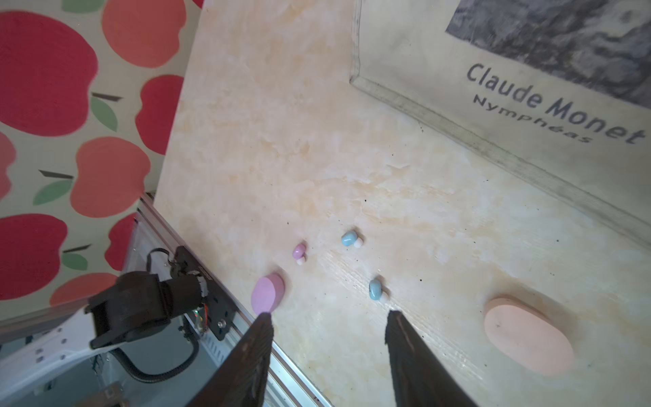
**Question:** I'd like the distance from the camera to the point at (93, 338). Roughly is fine.
**Answer:** 0.30 m

**Question:** Now determine: the point at (398, 174) or the point at (161, 96), which is farther from the camera?
**Answer:** the point at (161, 96)

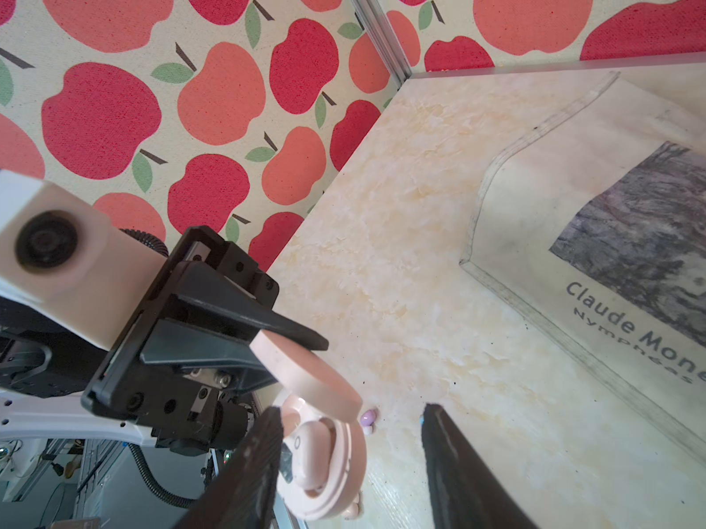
**Question:** I'd like the distance from the camera to the point at (427, 252). Roughly is fine.
**Answer:** 0.46 m

**Question:** Now determine: the point at (596, 407) or the point at (276, 32), which is farther from the camera?
**Answer:** the point at (276, 32)

